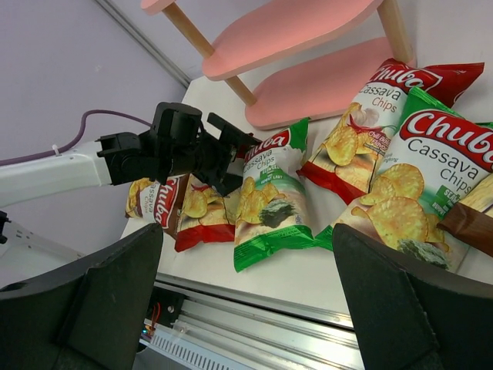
If the fingertips moved straight toward the glossy red chips bag at pixel (343, 163) and could travel 10 centimetres, would they reach it? (yes/no)
No
So if the glossy red chips bag at pixel (343, 163) were to go to where the green chips bag at pixel (271, 215) is, what's that move in the camera's left/right, up/down and forward/back?
11.2 centimetres left / 8.3 centimetres down / 2.1 centimetres forward
